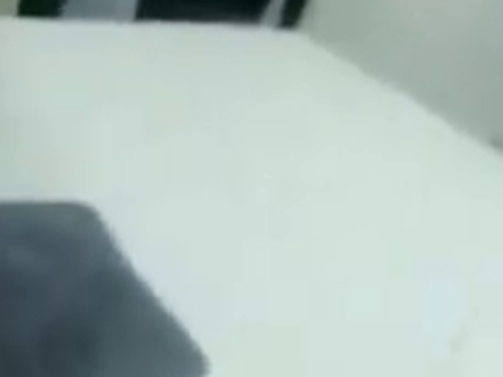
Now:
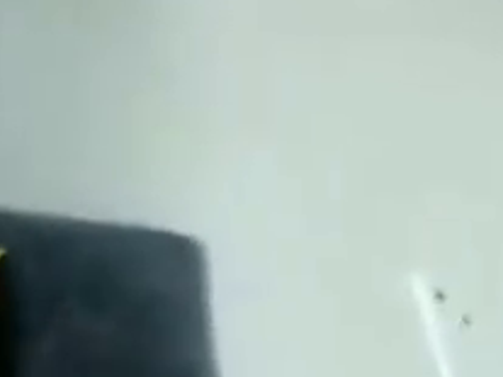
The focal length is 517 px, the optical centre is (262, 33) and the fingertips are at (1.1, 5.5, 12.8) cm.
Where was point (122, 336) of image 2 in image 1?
[77, 329]
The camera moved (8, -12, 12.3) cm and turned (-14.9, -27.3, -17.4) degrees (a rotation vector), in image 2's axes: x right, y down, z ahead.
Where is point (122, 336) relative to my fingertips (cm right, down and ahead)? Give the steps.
Same point in image 1: (77, 329)
Lens distortion: too large to triangulate
Estimated depth ≈ 25.0 cm
Right of the camera ≈ -8.0 cm
Down from the camera ≈ 17.3 cm
From the fingertips = (right, down, depth) - fingertips = (-8.0, 17.3, 25.0) - (1.1, 5.5, 12.8) = (-9.1, 11.8, 12.2) cm
Would closing now pinch that exact spot? no
